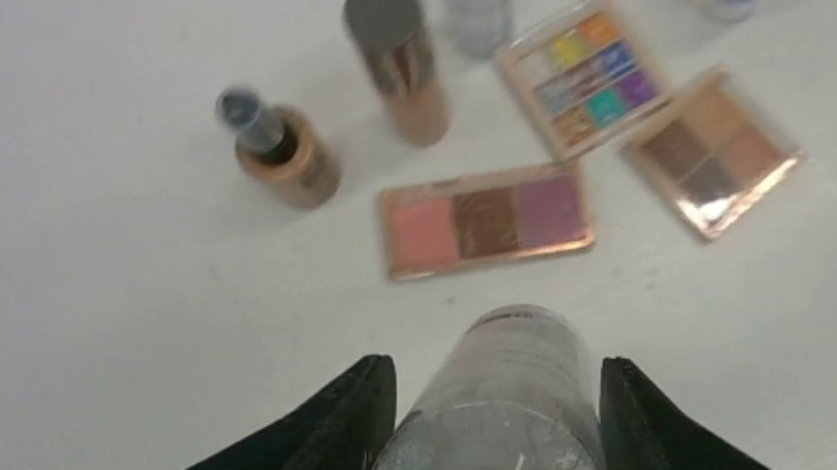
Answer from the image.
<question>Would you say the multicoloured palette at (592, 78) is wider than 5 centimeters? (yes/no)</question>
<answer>Yes.</answer>
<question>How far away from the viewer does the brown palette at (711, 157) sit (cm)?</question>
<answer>38.1 centimeters from the camera.</answer>
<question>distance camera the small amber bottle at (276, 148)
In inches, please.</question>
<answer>The small amber bottle at (276, 148) sits about 12.6 inches away.</answer>
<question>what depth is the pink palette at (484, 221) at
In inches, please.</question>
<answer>14.7 inches or so.</answer>
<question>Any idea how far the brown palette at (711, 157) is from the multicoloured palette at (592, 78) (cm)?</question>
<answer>Somewhere around 7.4 centimeters.</answer>
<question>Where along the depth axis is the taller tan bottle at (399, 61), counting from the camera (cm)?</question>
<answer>Looks like 28.3 centimeters.</answer>
